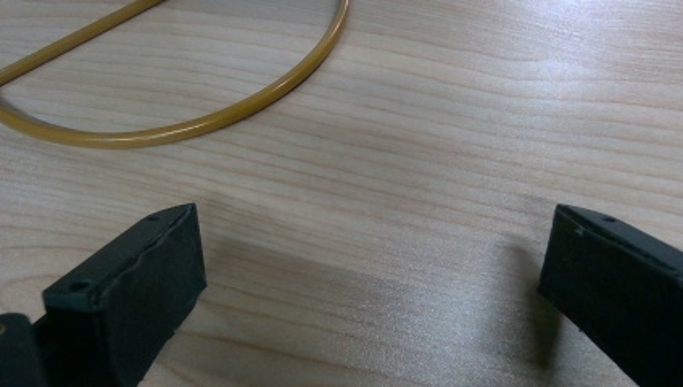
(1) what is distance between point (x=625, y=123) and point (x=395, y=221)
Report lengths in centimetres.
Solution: Somewhere around 9.7 cm.
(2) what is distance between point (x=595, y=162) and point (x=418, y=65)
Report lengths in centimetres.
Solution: Somewhere around 7.5 cm.
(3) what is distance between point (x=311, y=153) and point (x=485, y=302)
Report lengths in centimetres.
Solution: Somewhere around 7.2 cm.
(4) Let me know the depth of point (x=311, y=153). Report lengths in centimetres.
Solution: It's 12.3 cm away.
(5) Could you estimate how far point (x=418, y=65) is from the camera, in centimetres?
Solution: I'd estimate 14.7 cm.
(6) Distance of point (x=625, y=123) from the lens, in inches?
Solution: It's 5.1 in away.
